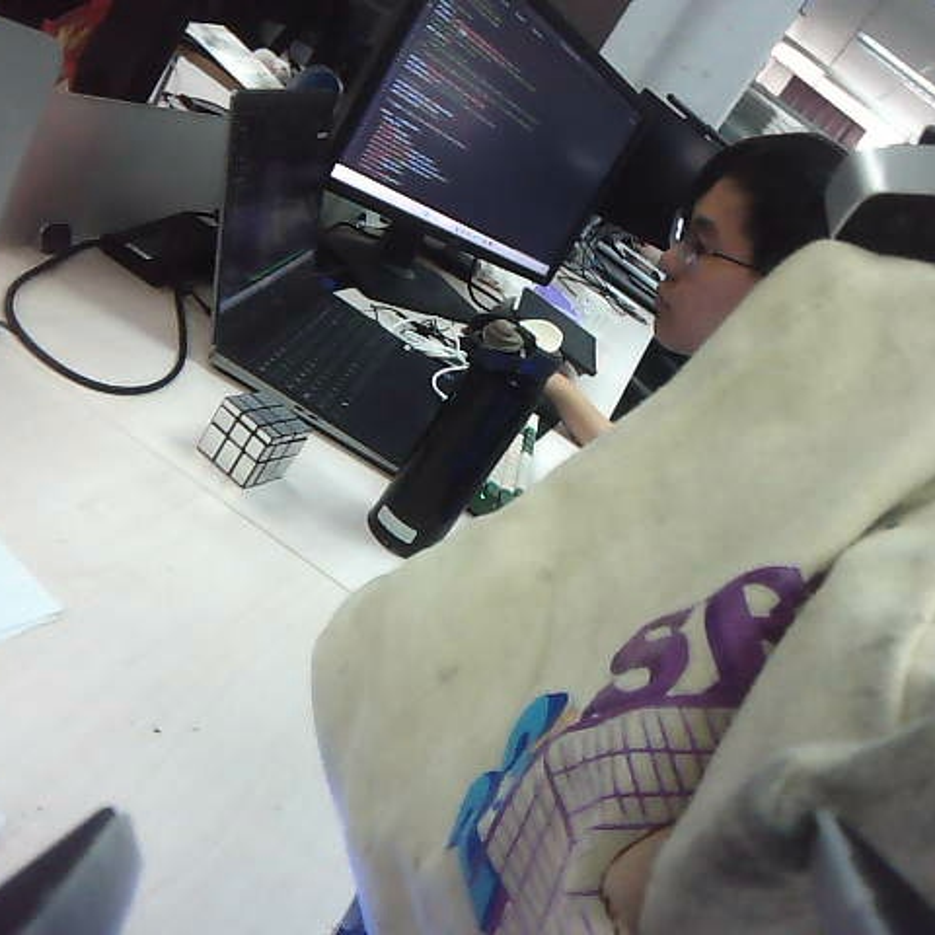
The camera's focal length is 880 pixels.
Prompt: Which way does the silver cube near [254, 439] slide in the picture if it's pulled toward the dark flask, right or left?
Response: right

Prompt: In Hebrew reading order, which of the dark flask or the silver cube near [254, 439] would be read first?
Response: the dark flask

Prompt: Which way should the gripper drift, left or right, to bump into the bag near [789, 587]?
Response: right

